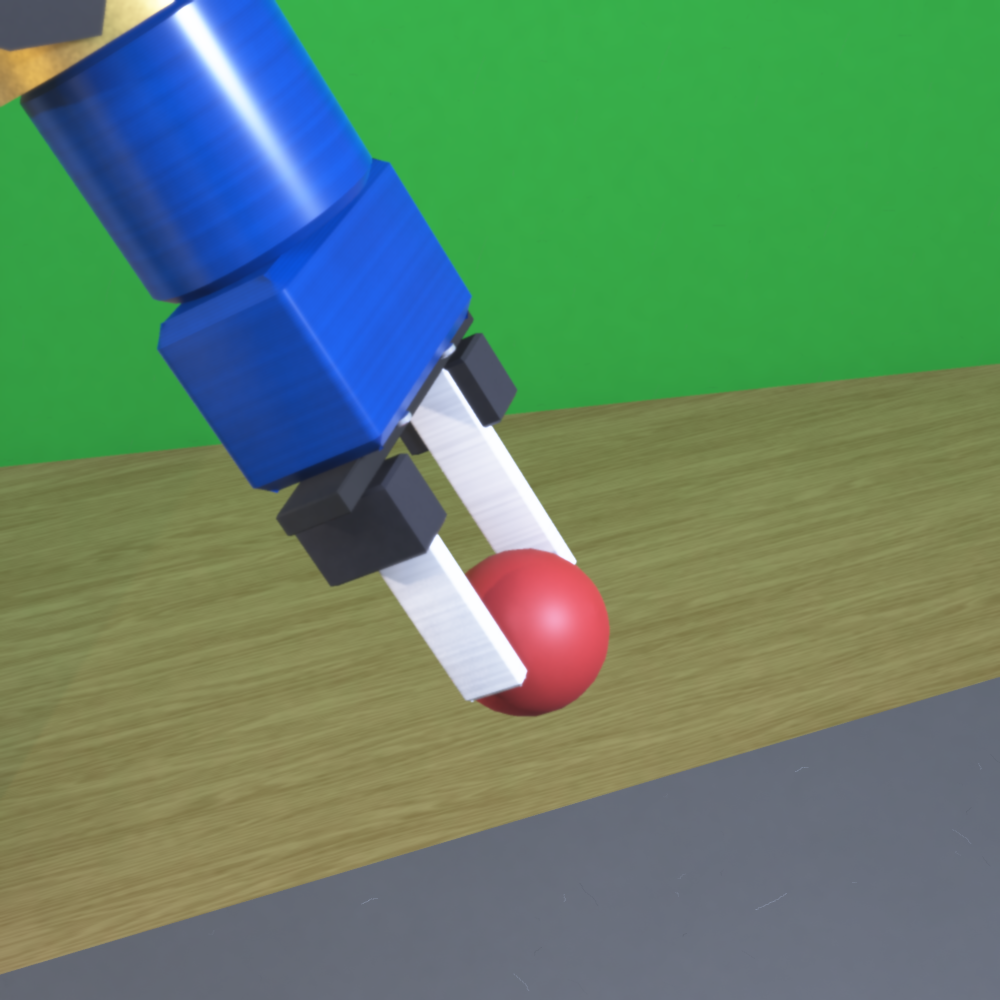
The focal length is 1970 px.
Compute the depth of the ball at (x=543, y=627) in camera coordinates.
I'd say 1.6 feet.
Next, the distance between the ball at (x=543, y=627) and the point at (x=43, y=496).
About 8.4 feet apart.
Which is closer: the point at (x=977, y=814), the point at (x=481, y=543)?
The point at (x=977, y=814) is the nearer one.
